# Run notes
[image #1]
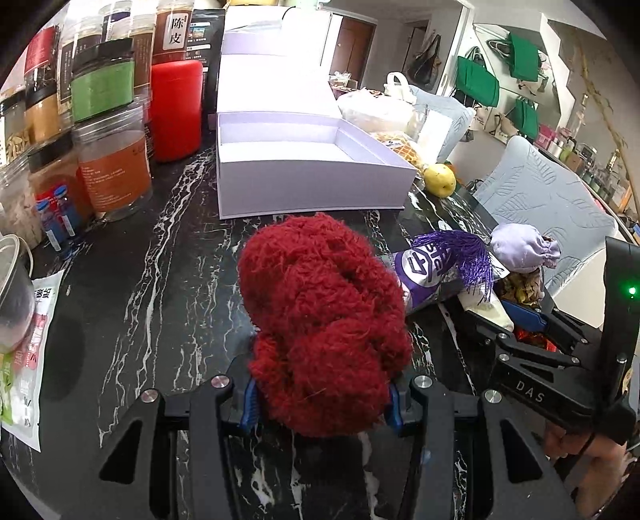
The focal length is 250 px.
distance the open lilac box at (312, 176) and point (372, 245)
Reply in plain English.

approx 0.09 metres

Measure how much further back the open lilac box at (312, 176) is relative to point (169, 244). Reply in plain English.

Around 0.04 metres deeper.

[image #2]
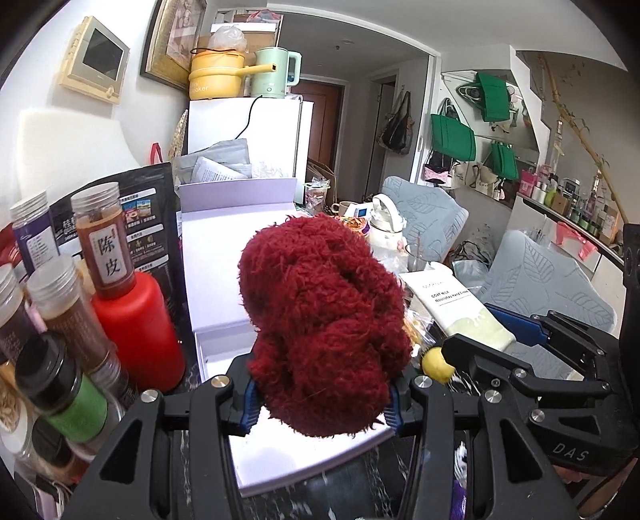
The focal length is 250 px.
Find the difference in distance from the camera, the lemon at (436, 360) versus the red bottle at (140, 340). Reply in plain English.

0.11 metres, approximately.

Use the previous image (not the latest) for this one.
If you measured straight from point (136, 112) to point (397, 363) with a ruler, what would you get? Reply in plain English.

Approximately 0.28 metres.

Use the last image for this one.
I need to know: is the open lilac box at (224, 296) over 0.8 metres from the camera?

No

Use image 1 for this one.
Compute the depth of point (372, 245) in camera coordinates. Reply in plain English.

Maybe 0.23 metres.

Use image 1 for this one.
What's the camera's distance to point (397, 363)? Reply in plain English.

Estimated at 0.07 metres.

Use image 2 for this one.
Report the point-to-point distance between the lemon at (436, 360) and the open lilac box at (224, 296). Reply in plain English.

It comes to 0.34 metres.

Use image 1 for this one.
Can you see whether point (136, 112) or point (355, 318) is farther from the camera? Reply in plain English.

Farther: point (136, 112)

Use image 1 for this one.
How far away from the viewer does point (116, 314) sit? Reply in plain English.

Its depth is about 0.13 metres.

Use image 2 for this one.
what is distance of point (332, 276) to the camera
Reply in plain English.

It's about 0.08 metres away.

